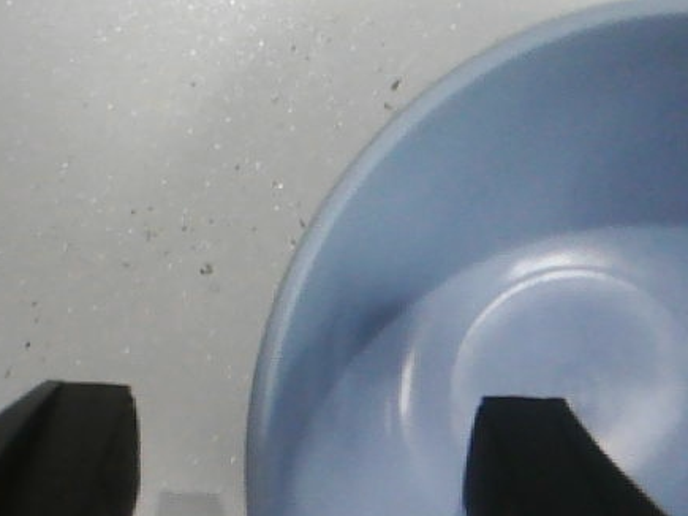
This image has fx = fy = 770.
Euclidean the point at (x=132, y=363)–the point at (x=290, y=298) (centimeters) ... 6.7
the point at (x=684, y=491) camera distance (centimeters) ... 17.6
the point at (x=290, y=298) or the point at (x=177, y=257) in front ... point at (x=290, y=298)
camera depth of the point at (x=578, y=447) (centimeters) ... 10.0
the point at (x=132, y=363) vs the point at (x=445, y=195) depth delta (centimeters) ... 2.5
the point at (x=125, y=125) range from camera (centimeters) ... 17.4
